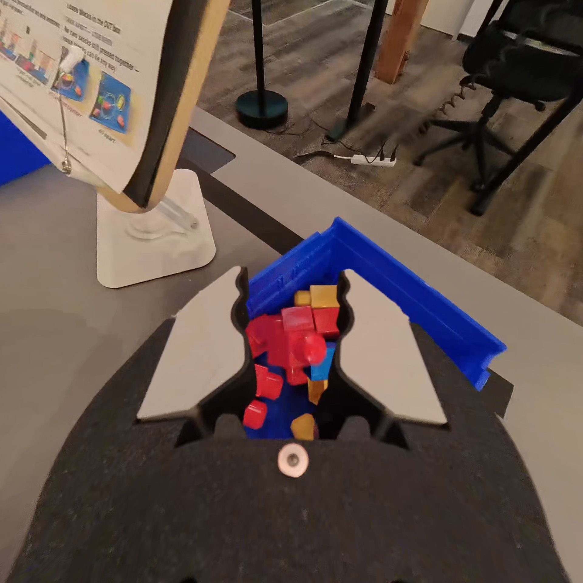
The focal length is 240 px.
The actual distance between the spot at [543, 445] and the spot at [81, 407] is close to 52.7 centimetres.
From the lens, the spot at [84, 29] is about 19.3 centimetres away.
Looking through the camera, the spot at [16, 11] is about 23.4 centimetres away.
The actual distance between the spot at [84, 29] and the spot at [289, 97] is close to 219.2 centimetres.
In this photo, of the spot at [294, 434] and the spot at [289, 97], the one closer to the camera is the spot at [294, 434].
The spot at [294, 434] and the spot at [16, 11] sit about 49.2 centimetres from each other.
